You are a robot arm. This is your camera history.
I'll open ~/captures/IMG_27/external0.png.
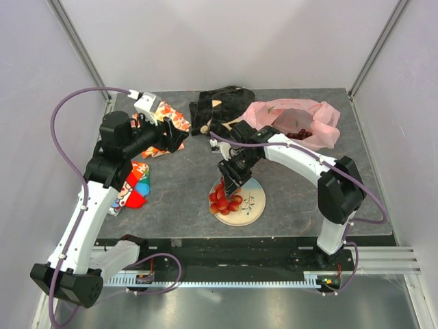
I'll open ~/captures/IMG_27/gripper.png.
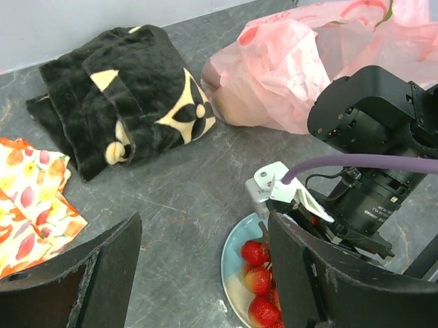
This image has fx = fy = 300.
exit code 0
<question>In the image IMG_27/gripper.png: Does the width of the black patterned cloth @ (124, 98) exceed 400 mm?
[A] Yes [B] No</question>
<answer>[B] No</answer>
